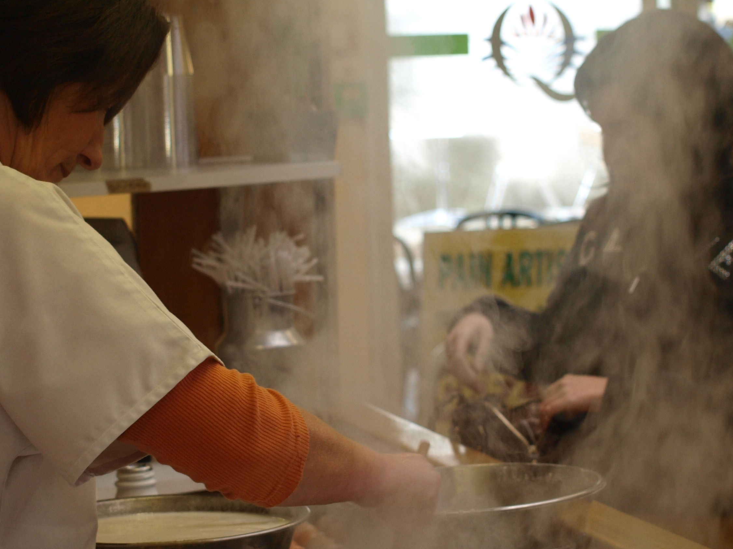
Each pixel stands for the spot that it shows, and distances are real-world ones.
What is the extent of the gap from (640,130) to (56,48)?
5.29ft

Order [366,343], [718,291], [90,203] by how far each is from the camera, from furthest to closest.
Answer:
1. [366,343]
2. [90,203]
3. [718,291]

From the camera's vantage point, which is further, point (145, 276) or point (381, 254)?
point (381, 254)

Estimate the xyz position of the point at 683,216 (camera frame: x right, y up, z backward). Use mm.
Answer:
(650, 117, -2216)

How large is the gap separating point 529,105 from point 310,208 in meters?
2.73

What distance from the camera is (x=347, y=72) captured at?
449cm

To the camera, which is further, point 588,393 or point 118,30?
point 588,393

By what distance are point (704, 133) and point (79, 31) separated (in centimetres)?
158

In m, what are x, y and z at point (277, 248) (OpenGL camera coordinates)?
(-0.21, 0.06, -2.41)

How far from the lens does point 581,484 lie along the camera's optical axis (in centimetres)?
135

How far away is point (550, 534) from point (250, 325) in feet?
4.14

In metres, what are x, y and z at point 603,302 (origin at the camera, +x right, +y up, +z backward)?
(0.55, -0.07, -2.47)

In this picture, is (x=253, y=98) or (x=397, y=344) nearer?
(x=253, y=98)

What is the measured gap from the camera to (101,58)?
3.34 ft

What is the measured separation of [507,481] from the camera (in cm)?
147

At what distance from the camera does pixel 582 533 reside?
1.31m

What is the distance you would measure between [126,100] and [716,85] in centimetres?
152

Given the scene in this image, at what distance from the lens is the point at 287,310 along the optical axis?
2.42 m

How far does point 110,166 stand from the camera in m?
2.30

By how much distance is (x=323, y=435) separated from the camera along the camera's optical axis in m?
0.93

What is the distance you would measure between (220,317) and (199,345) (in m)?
1.83

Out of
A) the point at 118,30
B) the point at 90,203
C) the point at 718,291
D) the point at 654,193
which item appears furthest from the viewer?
the point at 90,203

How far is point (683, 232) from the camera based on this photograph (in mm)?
2201
